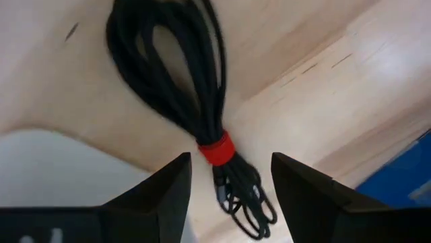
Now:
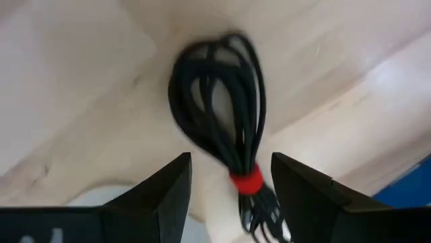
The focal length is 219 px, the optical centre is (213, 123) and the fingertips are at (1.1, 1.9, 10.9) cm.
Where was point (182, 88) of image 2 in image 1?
[122, 40]
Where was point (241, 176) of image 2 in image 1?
[209, 145]
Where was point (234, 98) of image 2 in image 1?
[182, 44]
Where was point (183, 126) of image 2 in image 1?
[132, 85]
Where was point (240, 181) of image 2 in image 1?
[208, 152]
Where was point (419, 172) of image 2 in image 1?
[418, 149]
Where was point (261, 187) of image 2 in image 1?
[231, 157]
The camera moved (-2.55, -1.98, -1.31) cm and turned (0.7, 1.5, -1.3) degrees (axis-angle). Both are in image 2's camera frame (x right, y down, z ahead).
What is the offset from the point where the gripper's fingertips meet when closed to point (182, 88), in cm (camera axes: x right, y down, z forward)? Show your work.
In image 1: (122, 40)
Lens distortion: small
Corrected for the turn = (122, 40) rotated by (-0.7, -1.5, 1.3) degrees = (118, 40)
Disparity in x = 118 - 182 = -64 px
Pixels from centre = 118 - 213 = -95 px
Depth = (focal length × move right - pixels from centre × move ahead) / disparity = (219 × (-2.55) - (-95) × (-1.31)) / (-64) = (-558.45 - 124.45) / (-64) = -682.9 / (-64) = 10.7 cm
Right of the camera = (x - centre x) × depth / focal length = (182 - 213) × 10.7 / 219 = -1.5 cm
Down from the camera = (y - centre y) × depth / focal length = (88 - 123) × 10.7 / 219 = -1.7 cm
Offset = (right, down, depth) - fingertips = (-1.5, -1.7, 10.7) - (1.1, 1.9, 10.9) = (-2.6, -3.6, -0.2) cm
Would closing now pinch that exact spot? no
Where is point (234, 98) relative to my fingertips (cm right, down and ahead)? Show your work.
In image 1: (182, 44)
Lens distortion: small
Corrected for the turn = (182, 44) rotated by (-0.7, -1.5, 1.3) degrees = (178, 46)
Disparity in x = 178 - 234 = -56 px
Pixels from centre = 178 - 213 = -35 px
Depth = (focal length × move right - pixels from centre × move ahead) / disparity = (219 × (-2.55) - (-35) × (-1.31)) / (-56) = (-558.45 - 45.85) / (-56) = -604.3 / (-56) = 10.8 cm
Right of the camera = (x - centre x) × depth / focal length = (234 - 213) × 10.8 / 219 = 1.0 cm
Down from the camera = (y - centre y) × depth / focal length = (98 - 123) × 10.8 / 219 = -1.2 cm
Offset = (right, down, depth) - fingertips = (1.0, -1.2, 10.8) - (1.1, 1.9, 10.9) = (-0.1, -3.1, -0.1) cm
Would closing now pinch that exact spot? no
